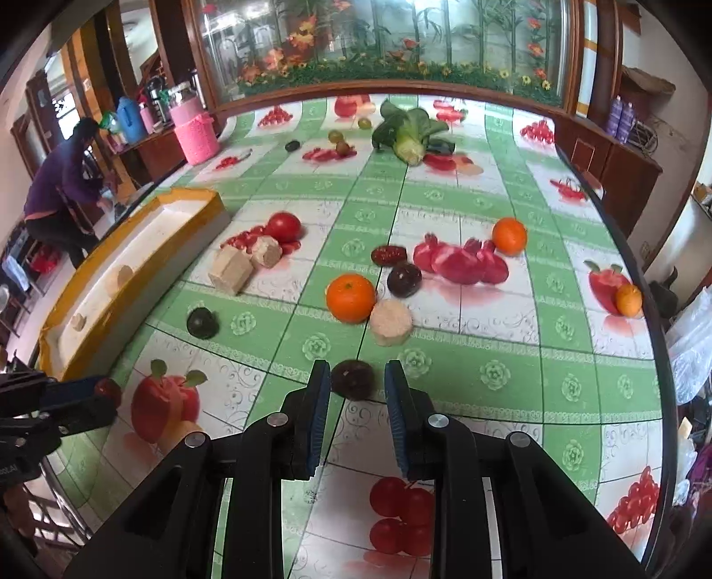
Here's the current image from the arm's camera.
The green vegetable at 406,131 is staying where it is; to get the small orange at 349,294 there, must it go farther from the camera or closer to it? Return JSON.
=> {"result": "farther"}
Is the width of the small orange at 349,294 over 0.08 meters? Return JSON.
=> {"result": false}
To get the small orange at 349,294 onto the green vegetable, is the required image direction down or up? Return JSON.
=> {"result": "up"}
Pretend the robot grabs the green vegetable and brings it to the tomato at 283,226. Does the gripper carry it left or right in the frame? Return JSON.
=> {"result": "left"}
On the screen, to get to the tomato at 283,226, which vertical direction does the green vegetable need to take? Return JSON.
=> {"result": "down"}
